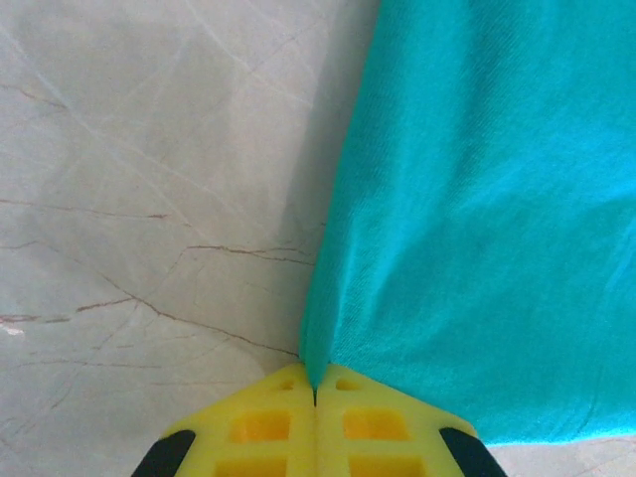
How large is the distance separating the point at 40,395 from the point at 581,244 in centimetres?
14.1

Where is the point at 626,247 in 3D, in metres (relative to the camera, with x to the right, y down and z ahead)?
(0.096, 0.002, 0.117)

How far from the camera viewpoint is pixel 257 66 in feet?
0.236

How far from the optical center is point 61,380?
7.7 cm

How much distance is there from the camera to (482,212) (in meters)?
0.098

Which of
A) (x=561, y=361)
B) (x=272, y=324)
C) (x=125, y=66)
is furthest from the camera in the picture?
(x=561, y=361)

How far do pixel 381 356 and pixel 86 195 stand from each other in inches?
2.90

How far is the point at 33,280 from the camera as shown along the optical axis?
0.069 meters

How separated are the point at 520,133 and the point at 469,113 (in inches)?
0.60

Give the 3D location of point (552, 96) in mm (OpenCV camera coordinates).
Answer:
(58, -34, 93)

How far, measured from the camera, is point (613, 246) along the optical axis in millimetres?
116

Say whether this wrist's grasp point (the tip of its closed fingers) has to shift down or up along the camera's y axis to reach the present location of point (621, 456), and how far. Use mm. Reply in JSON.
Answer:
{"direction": "down", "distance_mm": 69}

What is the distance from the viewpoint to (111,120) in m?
0.066

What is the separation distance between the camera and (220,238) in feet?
0.262

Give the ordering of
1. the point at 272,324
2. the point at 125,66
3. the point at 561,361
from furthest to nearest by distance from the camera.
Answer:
1. the point at 561,361
2. the point at 272,324
3. the point at 125,66

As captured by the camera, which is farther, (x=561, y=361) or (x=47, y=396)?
(x=561, y=361)

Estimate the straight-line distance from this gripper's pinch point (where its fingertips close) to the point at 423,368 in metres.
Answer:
0.031

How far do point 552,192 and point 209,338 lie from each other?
95 millimetres

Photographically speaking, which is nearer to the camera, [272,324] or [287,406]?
[287,406]

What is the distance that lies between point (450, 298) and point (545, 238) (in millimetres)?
34

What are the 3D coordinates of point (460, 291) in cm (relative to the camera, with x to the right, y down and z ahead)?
(3.9, 1.4, 10.2)

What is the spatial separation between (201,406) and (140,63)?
2.90 inches

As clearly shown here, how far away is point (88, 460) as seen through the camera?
0.084m

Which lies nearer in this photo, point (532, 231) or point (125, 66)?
point (125, 66)

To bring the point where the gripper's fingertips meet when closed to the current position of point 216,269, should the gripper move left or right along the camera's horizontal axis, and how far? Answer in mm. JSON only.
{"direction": "left", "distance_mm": 21}

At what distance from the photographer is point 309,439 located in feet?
0.196

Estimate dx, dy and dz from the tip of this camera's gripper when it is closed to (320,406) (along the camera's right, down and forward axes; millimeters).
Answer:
(1, -5, -23)
